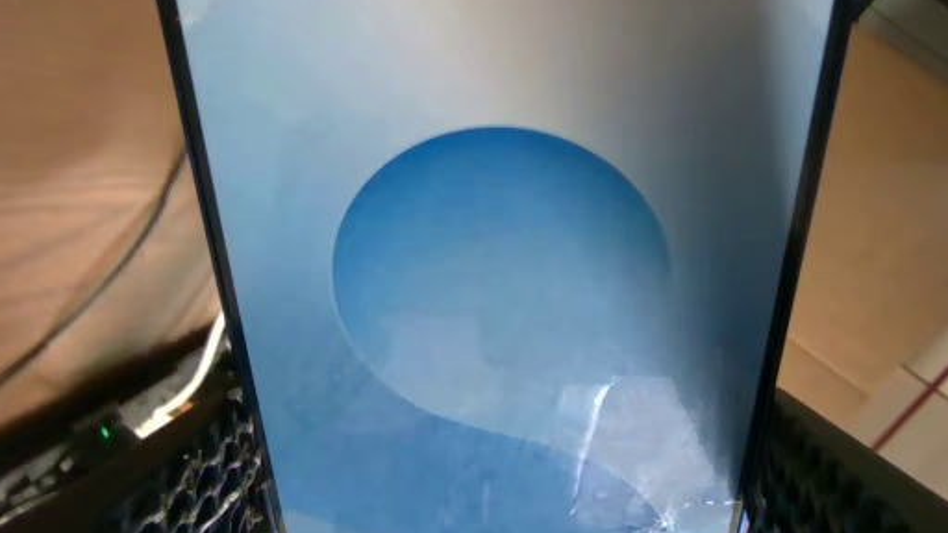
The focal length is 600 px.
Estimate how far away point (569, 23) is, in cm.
6.7
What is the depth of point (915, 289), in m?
0.85
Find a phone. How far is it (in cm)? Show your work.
Pixel: (506, 65)
Edge pixels: (202, 205), (811, 205)
Span in pixels = 811 - 202 = 609 px
True span: about 7.6 cm
Distance = focal length * true span / span in pixels = 600 * 7.6 / 609 = 7.5 cm
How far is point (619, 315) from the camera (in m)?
0.08
